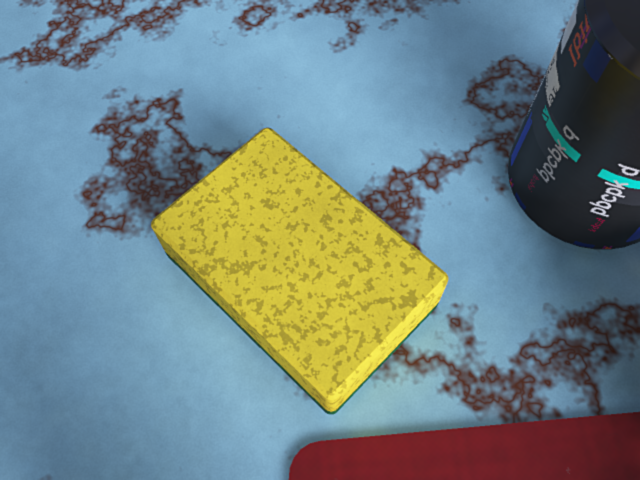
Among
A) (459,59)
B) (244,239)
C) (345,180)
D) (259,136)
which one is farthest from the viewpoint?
(459,59)

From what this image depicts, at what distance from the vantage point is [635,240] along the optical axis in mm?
280

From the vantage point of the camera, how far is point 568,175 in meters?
0.252

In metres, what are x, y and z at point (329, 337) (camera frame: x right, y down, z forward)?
(0.004, 0.036, 0.241)

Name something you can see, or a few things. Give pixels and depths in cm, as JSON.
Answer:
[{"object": "sponge", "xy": [300, 266], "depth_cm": 25.3}]

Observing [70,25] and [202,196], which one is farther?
[70,25]

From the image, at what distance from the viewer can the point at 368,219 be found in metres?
0.262

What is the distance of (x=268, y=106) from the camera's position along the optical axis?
1.066 feet

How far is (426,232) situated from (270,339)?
0.306 feet

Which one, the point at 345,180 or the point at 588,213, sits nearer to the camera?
the point at 588,213

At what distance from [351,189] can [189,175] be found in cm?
7.7

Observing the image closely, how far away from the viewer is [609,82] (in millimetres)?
208

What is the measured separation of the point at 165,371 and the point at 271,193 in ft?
0.279

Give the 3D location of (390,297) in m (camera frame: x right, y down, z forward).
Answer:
(0.027, 0.022, 0.247)

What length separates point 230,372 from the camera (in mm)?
267

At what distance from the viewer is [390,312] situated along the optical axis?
9.64 inches

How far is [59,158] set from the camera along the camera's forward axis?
313mm
